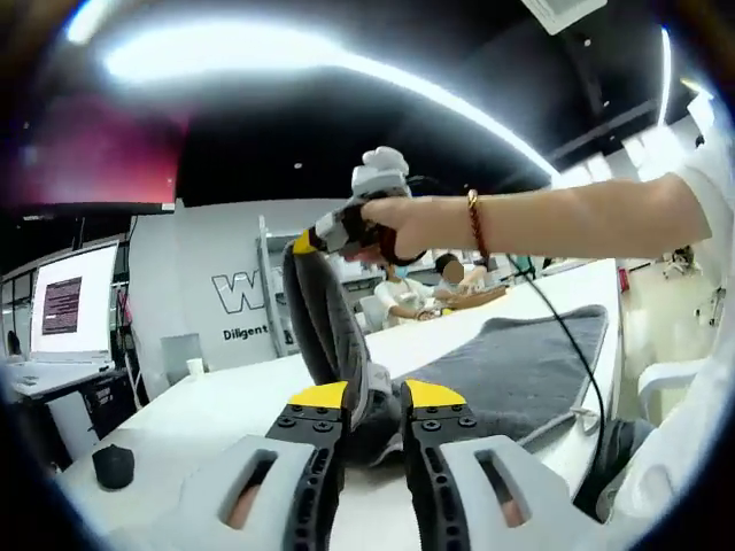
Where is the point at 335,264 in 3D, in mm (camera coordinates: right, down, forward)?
(-374, -115, 2506)

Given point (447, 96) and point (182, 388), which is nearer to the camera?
point (182, 388)

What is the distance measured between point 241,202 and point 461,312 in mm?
2851

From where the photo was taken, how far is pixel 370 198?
0.287m

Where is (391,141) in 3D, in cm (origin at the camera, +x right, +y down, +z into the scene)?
(23.5, -165.8, 269.3)

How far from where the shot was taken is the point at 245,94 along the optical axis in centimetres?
142.8

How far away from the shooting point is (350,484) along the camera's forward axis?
5.55 inches

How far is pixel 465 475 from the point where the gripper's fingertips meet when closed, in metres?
0.085

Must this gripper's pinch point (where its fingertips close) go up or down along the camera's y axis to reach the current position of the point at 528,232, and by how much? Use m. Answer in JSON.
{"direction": "up", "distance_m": 0.087}

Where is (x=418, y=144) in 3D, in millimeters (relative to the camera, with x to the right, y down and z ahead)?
(614, -1735, 2842)

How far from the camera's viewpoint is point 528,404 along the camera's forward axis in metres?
0.182

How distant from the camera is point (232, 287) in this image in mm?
2439

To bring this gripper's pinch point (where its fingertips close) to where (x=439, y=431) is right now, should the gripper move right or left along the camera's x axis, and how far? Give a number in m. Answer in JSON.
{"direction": "right", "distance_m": 0.025}

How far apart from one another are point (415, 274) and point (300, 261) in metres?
3.007

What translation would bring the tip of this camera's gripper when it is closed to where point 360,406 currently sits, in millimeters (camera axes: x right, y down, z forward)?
(-9, 75, 84)

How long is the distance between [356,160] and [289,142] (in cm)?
93.7

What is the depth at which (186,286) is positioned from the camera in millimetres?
2117

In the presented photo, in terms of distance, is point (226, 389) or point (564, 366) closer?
point (564, 366)

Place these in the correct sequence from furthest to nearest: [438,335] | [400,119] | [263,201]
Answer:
[263,201] > [400,119] > [438,335]

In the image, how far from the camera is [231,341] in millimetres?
2286

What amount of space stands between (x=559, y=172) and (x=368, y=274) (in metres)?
5.113

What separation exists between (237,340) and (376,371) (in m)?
2.623

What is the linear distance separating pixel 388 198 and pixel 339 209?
0.213ft

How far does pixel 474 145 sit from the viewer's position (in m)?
3.078

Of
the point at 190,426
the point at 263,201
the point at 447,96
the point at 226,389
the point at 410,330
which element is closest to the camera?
the point at 190,426

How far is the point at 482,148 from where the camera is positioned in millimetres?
3189

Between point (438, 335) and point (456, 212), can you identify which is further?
point (438, 335)
